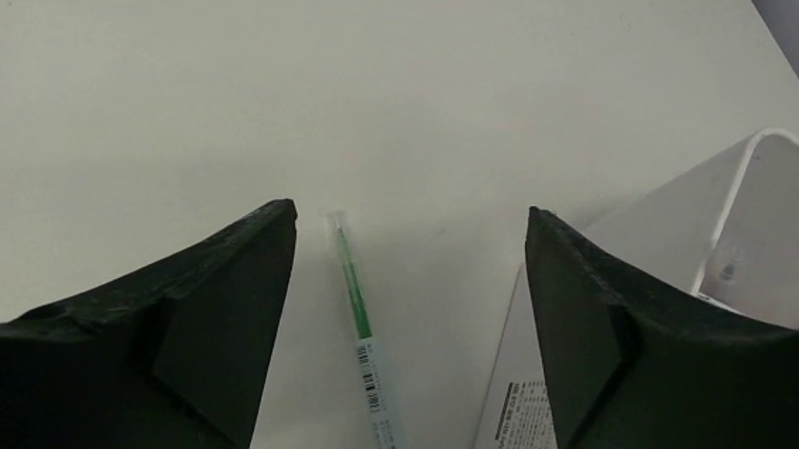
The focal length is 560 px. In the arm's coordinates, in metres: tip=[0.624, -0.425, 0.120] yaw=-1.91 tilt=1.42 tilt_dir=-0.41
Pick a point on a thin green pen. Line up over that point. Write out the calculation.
Thin green pen: at (346, 253)
Where the gripper would land: (326, 298)
Error right in the image ~ 0.006 m
Error up in the image ~ 0.019 m
Image right, in the arm's axes = (cos(yaw), sin(yaw)) = (cos(-1.91), sin(-1.91)) = (-0.333, -0.943)
Image up, in the arm's axes = (-sin(yaw), cos(yaw)) = (0.943, -0.333)
Move = error right * image right + error up * image up = 0.006 * (-0.333, -0.943) + 0.019 * (0.943, -0.333) = (0.016, -0.012) m
Goal = tip + move = (0.624, -0.425) + (0.016, -0.012) = (0.640, -0.437) m
Length of the move = sqrt(0.016**2 + (-0.012)**2) = 0.02000 m
Already lined up (within 0.02 m)? 0.02000 >= 0.02, so no
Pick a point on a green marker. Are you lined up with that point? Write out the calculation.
Green marker: at (374, 373)
Where the gripper would land: (326, 298)
Error right in the image ~ 0.021 m
Error up in the image ~ -0.027 m
Image right, in the arm's axes = (cos(yaw), sin(yaw)) = (cos(-1.91), sin(-1.91)) = (-0.333, -0.943)
Image up, in the arm's axes = (-sin(yaw), cos(yaw)) = (0.943, -0.333)
Move = error right * image right + error up * image up = 0.021 * (-0.333, -0.943) + (-0.027) * (0.943, -0.333) = (-0.032, -0.011) m
Goal = tip + move = (0.624, -0.425) + (-0.032, -0.011) = (0.592, -0.436) m
Length of the move = sqrt((-0.032)**2 + (-0.011)**2) = 0.034 m
Lined up (within 0.02 m)? 0.034 >= 0.02, so no
